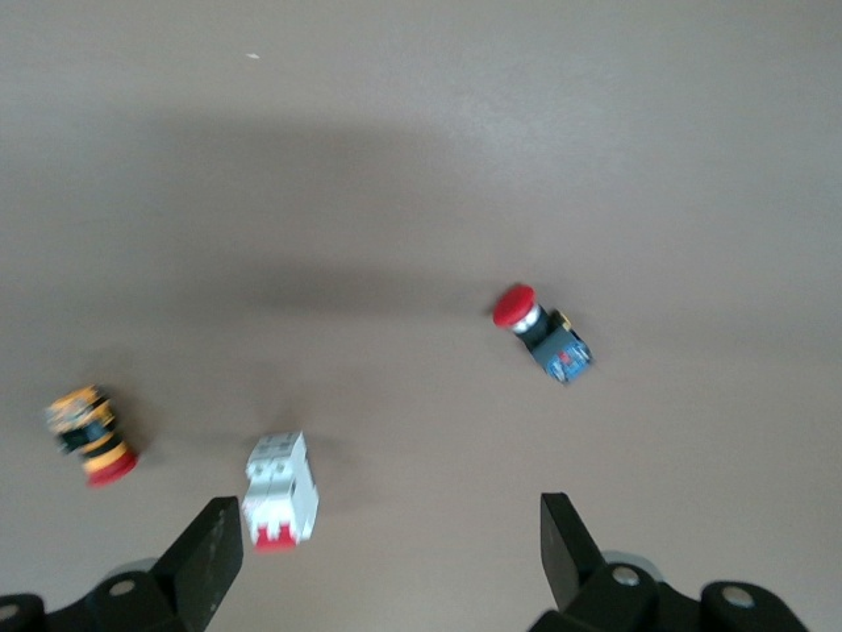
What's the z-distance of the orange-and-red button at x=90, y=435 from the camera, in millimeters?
I'd estimate 399 millimeters.
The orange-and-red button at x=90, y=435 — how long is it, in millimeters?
Best guess, 79 millimeters.
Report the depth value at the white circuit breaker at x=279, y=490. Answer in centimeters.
It's about 38.6 centimeters away.
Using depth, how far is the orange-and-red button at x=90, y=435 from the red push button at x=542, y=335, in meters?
0.362 meters
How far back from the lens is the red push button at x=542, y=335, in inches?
Looks like 14.9 inches.
